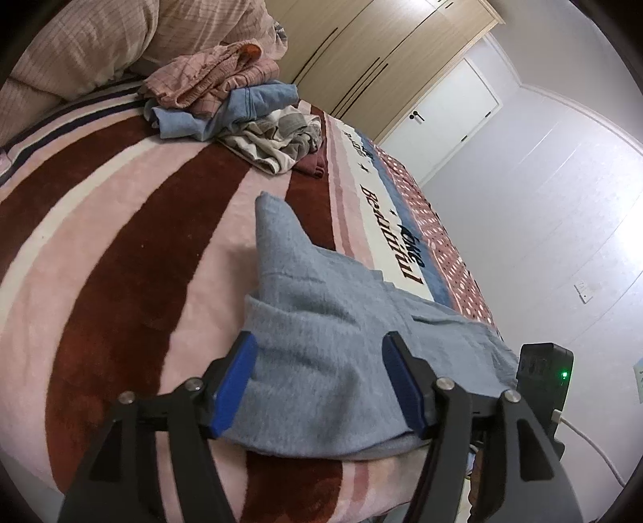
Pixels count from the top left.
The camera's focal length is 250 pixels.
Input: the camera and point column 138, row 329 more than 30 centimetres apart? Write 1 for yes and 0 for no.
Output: 0
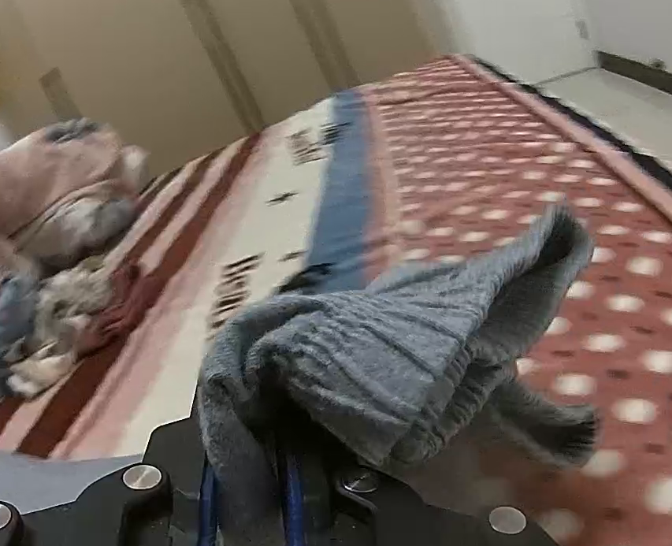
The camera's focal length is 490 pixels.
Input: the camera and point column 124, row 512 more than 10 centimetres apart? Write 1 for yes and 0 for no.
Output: 0
